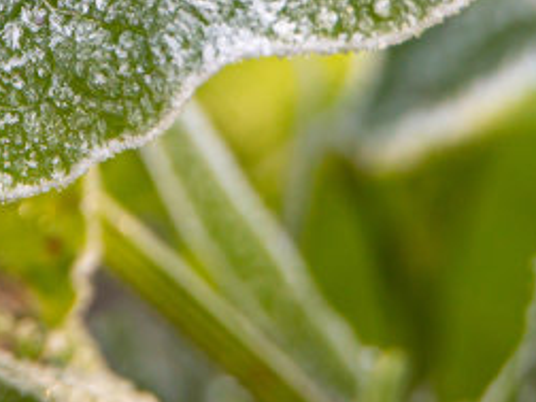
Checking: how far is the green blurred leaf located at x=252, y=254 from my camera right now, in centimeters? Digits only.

15.4

